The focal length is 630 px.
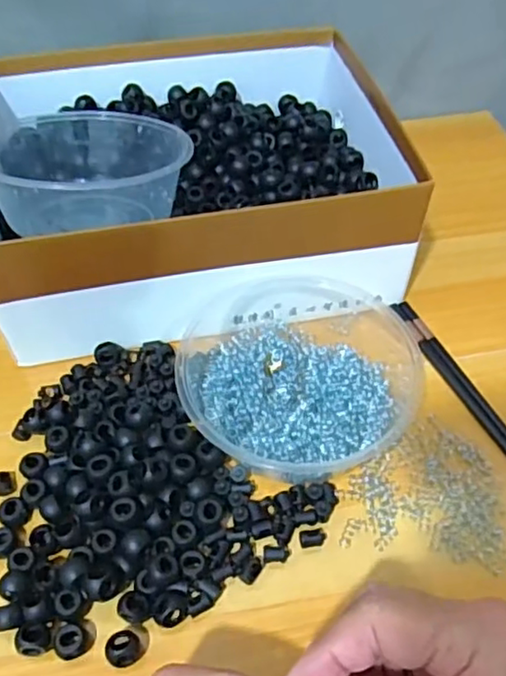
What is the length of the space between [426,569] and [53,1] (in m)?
0.501

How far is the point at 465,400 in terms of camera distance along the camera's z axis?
0.424m

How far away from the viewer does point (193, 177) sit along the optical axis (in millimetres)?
518

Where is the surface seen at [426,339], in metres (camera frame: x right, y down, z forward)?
(0.125, 0.001, 0.455)

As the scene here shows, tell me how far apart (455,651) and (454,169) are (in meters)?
0.466

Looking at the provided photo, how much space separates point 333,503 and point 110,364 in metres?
0.180

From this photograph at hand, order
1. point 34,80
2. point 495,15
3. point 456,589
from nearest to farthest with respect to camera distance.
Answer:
point 456,589 < point 34,80 < point 495,15

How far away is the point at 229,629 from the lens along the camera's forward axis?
1.084 ft

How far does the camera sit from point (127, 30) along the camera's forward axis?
53.5cm

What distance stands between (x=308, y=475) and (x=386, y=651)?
0.130 m

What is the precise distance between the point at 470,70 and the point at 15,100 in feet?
1.387

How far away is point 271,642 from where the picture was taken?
12.68 inches

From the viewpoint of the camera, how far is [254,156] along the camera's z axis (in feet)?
1.689

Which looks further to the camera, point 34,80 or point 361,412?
point 34,80

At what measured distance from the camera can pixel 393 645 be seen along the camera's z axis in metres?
0.234

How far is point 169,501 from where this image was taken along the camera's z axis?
36.1 cm

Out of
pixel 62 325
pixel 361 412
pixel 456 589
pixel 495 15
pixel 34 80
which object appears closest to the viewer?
pixel 456 589

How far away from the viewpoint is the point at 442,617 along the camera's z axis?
0.233 meters

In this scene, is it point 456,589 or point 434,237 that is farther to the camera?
point 434,237

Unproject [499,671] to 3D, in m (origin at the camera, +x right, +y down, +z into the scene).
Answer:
(0.087, 0.117, 0.217)

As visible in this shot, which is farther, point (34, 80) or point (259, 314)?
point (34, 80)

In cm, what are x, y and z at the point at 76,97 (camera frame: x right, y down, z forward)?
(-14.5, -19.6, 52.8)

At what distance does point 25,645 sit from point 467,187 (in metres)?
0.502
